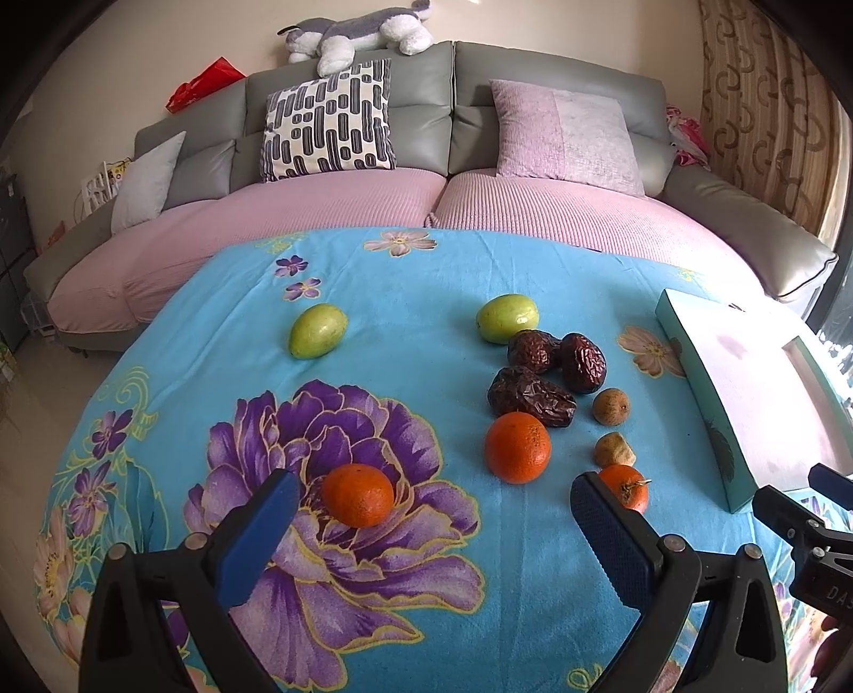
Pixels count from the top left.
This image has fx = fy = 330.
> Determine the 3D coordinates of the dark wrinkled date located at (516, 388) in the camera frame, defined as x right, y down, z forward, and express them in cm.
(4.9, 0.7, 18.6)
